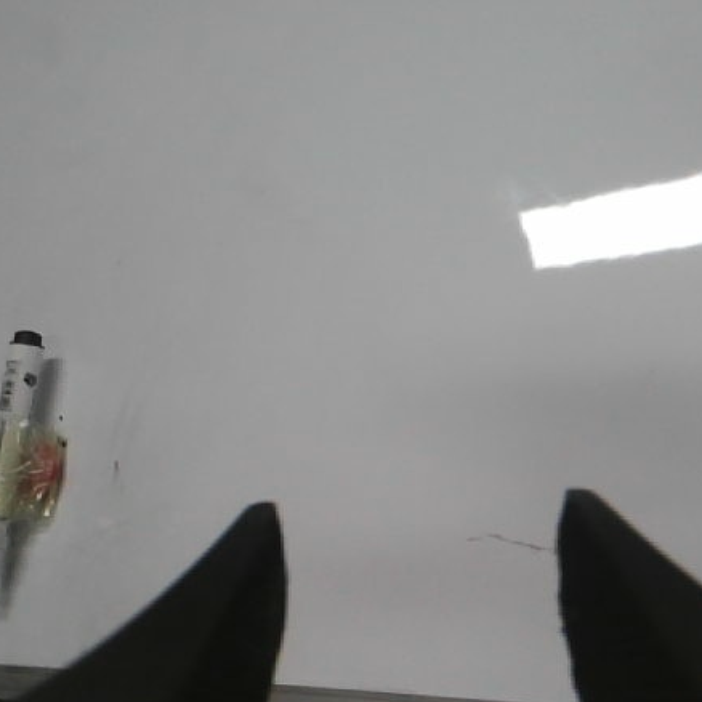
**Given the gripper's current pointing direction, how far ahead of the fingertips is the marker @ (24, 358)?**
About 27 centimetres, forward only.

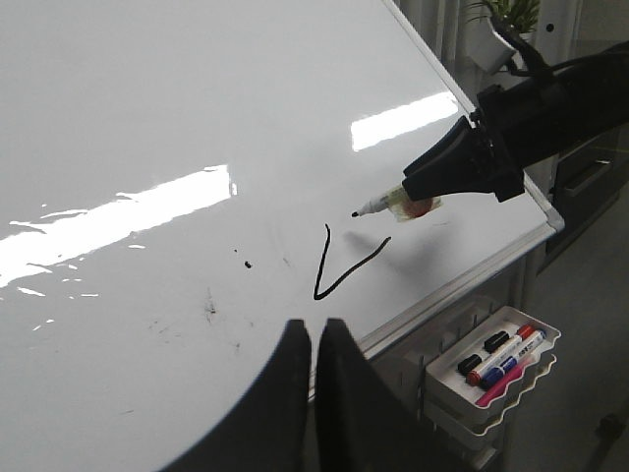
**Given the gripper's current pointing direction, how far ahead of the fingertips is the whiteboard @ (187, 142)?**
About 35 centimetres, forward only.

